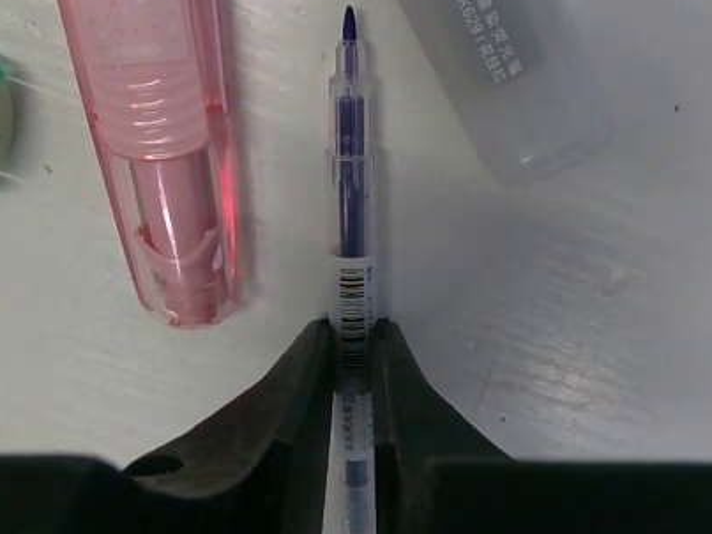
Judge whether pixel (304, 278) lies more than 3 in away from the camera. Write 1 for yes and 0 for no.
1

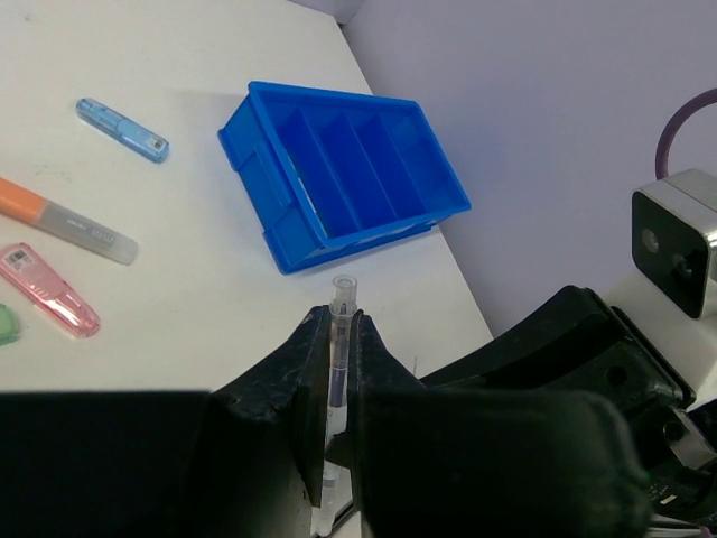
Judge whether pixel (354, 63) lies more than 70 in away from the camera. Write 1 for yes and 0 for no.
0

